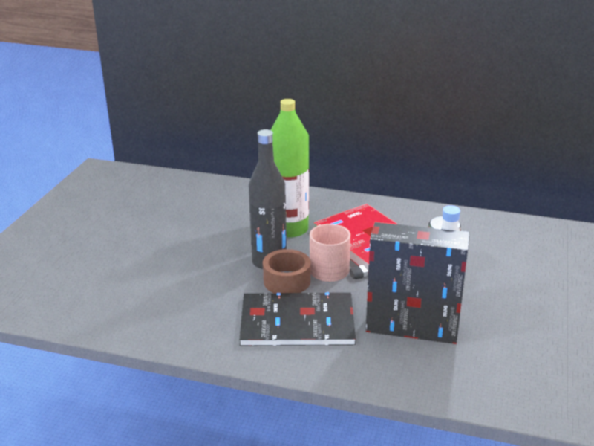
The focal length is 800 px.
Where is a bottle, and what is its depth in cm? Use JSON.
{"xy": [266, 203], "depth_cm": 161.2}
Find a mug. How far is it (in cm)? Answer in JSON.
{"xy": [330, 256], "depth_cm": 162.5}
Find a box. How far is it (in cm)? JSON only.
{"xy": [416, 282], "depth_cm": 142.8}
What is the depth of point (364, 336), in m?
1.50
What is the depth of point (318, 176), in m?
2.17
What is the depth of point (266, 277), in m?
1.62
